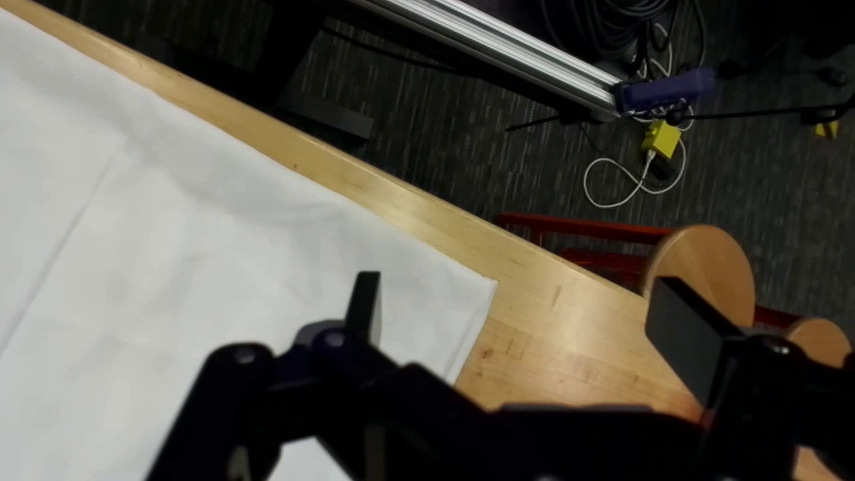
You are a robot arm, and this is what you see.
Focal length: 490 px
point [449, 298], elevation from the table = 0.7 inches
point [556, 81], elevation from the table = 1.7 inches
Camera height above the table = 15.2 inches
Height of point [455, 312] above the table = 0.7 inches
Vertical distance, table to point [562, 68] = 1.8 inches
